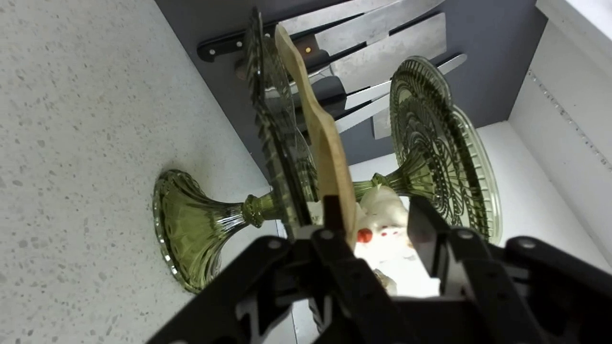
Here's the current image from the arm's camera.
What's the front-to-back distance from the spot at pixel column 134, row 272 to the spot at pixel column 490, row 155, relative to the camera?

About 49.6 cm

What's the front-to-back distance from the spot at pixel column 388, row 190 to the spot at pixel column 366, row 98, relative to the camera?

About 35.4 cm

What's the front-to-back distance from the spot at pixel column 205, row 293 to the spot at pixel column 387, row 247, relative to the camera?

About 11.5 cm

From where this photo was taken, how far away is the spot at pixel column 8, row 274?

About 14.2 cm

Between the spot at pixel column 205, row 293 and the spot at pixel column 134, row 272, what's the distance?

About 15.5 cm

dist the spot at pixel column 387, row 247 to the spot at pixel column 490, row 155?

About 60.9 cm

